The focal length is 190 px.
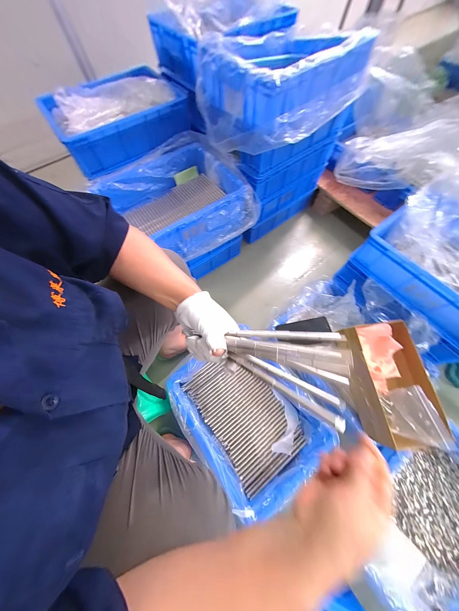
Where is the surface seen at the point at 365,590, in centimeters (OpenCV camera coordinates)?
(30.6, 64.5, 43.6)

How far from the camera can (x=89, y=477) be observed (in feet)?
0.57

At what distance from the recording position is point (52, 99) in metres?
0.58

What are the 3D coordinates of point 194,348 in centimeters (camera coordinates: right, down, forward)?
(-4.8, 6.0, 26.7)

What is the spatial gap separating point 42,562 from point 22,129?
106.7 centimetres

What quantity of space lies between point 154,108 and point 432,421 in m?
1.12

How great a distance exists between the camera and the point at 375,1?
95.2cm

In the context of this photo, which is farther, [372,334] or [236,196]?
[236,196]

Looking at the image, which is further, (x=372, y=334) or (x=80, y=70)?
(x=80, y=70)

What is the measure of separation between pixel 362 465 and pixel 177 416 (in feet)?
1.49

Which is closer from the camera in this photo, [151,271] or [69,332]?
[69,332]

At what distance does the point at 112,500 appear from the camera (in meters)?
0.27

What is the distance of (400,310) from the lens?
21.40 inches

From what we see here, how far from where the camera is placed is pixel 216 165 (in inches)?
25.72

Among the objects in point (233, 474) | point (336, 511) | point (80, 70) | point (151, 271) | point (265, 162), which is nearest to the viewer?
point (336, 511)

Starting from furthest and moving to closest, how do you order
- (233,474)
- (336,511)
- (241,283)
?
(241,283) → (233,474) → (336,511)

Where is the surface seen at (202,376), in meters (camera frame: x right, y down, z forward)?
(-0.090, 0.238, 0.642)

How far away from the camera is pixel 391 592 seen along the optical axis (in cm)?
39.8

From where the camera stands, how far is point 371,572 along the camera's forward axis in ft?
1.33

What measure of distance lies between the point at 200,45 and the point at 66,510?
89.5 centimetres

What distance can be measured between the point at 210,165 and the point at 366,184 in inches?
25.21

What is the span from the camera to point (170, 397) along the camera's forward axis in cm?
54.1

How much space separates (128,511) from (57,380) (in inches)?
8.87
